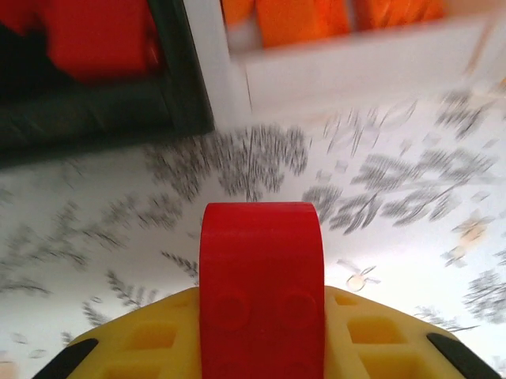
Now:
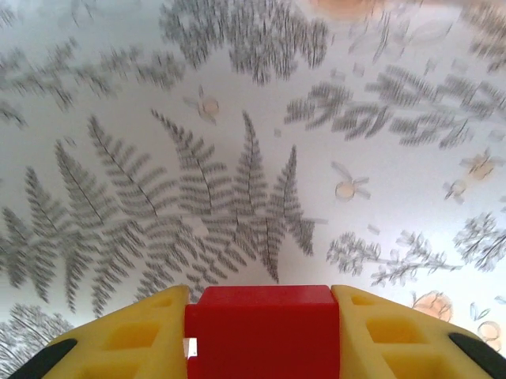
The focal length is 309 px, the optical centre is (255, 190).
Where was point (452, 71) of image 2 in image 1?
[426, 146]
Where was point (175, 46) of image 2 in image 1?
[167, 186]
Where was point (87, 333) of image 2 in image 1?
on the gripper
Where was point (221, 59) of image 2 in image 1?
[213, 187]
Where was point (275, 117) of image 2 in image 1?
hidden
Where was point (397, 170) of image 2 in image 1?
[398, 251]
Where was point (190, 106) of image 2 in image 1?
[195, 239]
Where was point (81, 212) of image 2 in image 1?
hidden
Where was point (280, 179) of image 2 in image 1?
hidden
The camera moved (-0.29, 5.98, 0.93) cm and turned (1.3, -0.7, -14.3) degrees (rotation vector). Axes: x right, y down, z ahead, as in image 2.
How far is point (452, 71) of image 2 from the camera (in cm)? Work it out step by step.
Match in image 1: (426, 146)
Lens distortion: small
With the camera's turn undone = (426, 146) rotated by (-1.3, 0.7, 14.3) degrees = (435, 197)
Parallax in y = 197 - 71 = 126 px
Pixels from centre = 197 - 190 = 7 px
Depth = (focal length * move down - pixels from centre * move ahead) / parallax = (309 * 5.98 - 7 * 0.93) / 126 = (1847.82 - 6.51) / 126 = 1841.31 / 126 = 14.6 cm
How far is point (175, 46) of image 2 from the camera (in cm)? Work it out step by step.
Match in image 1: (167, 186)
Lens distortion: small
With the camera's turn undone = (167, 186) rotated by (-1.3, 0.7, 14.3) degrees = (174, 172)
Parallax in y = 172 - 46 = 126 px
Pixels from centre = 172 - 190 = -18 px
Depth = (focal length * move down - pixels from centre * move ahead) / parallax = (309 * 5.98 - (-18) * 0.93) / 126 = (1847.82 - (-16.74)) / 126 = 1864.56 / 126 = 14.8 cm
